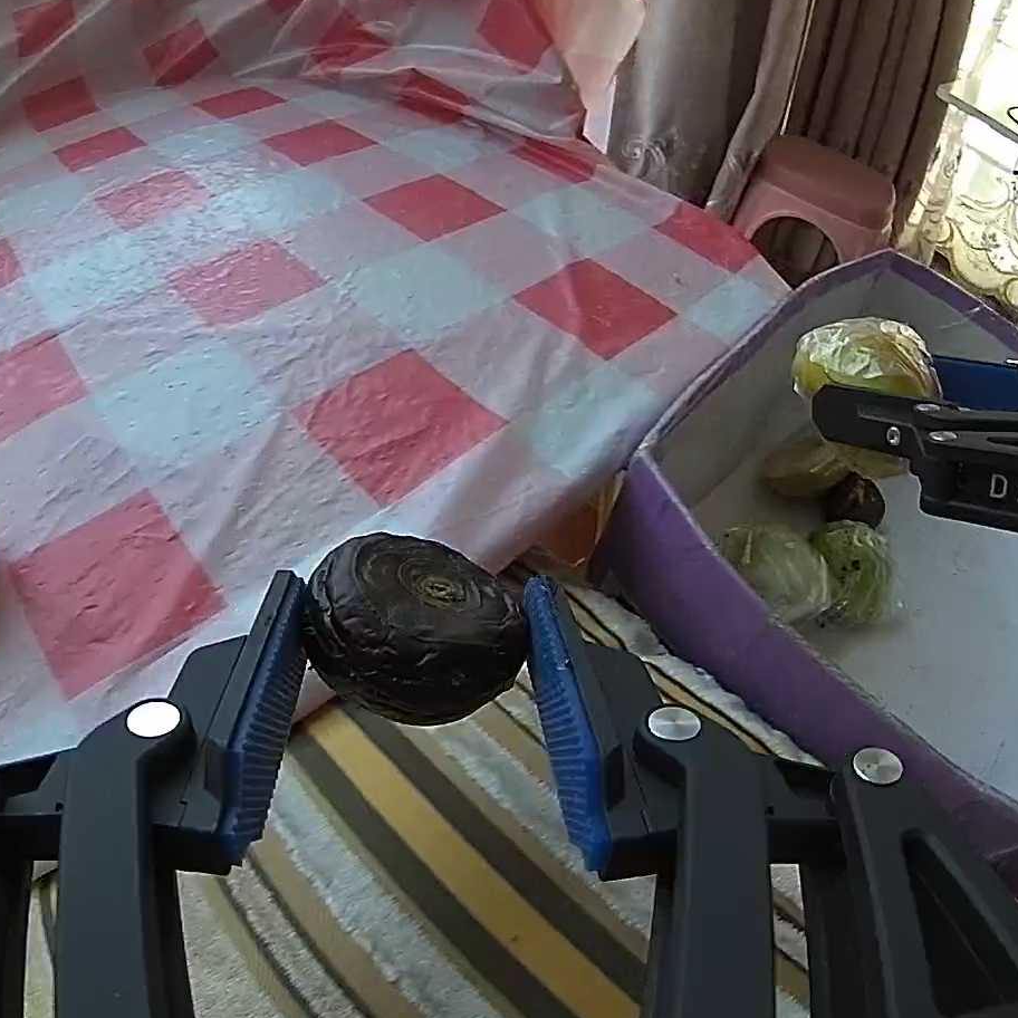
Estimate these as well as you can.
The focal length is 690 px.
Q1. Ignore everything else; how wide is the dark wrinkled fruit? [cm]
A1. 3.9 cm

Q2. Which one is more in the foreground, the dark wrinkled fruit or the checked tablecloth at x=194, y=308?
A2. The dark wrinkled fruit

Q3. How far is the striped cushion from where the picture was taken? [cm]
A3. 12.8 cm

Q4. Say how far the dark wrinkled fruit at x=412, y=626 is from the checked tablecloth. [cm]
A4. 21.7 cm

